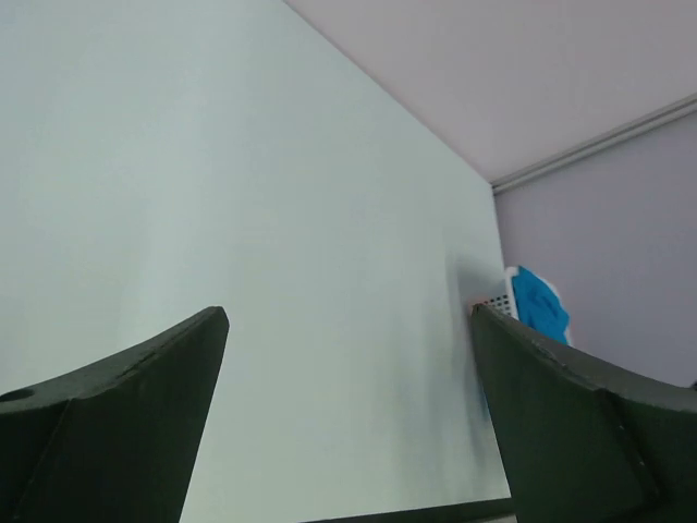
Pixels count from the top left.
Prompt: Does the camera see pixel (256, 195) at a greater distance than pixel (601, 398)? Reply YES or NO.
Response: YES

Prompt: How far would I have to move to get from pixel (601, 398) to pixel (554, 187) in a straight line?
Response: 107.5cm

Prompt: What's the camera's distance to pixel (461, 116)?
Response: 90.5cm

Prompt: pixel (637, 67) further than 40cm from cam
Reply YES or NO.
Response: YES

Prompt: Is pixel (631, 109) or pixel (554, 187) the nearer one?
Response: pixel (631, 109)

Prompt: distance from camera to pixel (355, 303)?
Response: 56.3cm

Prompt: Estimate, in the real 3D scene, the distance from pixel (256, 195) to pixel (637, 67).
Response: 76.3cm

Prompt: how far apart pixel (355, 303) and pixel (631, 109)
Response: 76.3cm

